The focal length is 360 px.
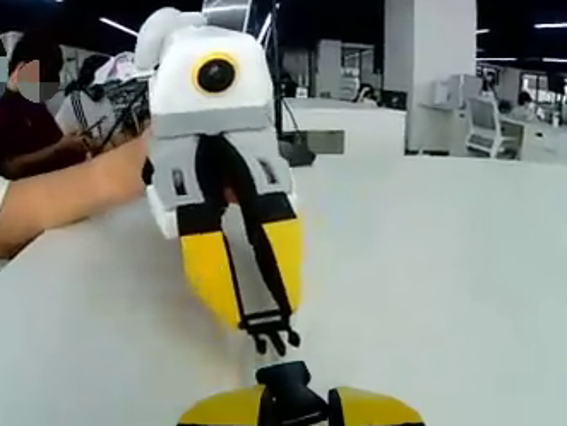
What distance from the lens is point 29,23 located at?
12.594 ft

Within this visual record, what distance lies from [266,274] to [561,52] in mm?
6431

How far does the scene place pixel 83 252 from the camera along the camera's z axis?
0.903 feet

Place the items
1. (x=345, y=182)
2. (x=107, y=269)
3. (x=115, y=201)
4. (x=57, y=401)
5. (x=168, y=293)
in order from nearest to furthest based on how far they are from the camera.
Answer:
(x=57, y=401), (x=168, y=293), (x=107, y=269), (x=115, y=201), (x=345, y=182)

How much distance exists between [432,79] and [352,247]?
4.879 meters

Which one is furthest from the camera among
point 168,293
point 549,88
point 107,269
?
point 549,88

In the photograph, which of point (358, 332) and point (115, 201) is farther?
point (115, 201)

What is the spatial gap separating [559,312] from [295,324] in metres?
0.169

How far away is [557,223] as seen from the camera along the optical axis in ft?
1.042

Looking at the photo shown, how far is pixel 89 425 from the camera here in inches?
4.53

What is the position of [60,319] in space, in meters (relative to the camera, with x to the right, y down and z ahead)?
(-0.139, 0.063, 0.185)

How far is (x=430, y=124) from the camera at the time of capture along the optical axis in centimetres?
441.4

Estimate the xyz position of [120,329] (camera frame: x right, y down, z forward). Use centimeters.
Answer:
(-9.2, 6.3, 17.9)

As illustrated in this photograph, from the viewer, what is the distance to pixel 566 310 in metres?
0.173

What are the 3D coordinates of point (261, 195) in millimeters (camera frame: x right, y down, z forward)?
(-12, -9, 198)

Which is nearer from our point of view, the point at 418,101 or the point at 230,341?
the point at 230,341

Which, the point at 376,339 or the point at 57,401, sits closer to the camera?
the point at 57,401

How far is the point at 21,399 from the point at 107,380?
0.158 feet

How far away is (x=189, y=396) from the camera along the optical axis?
13.7cm

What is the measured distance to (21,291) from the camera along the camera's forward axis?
8.28 inches

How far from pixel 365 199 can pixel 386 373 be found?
0.267 m

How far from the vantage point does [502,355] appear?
0.485 feet

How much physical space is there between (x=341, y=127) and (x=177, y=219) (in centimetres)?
200.2
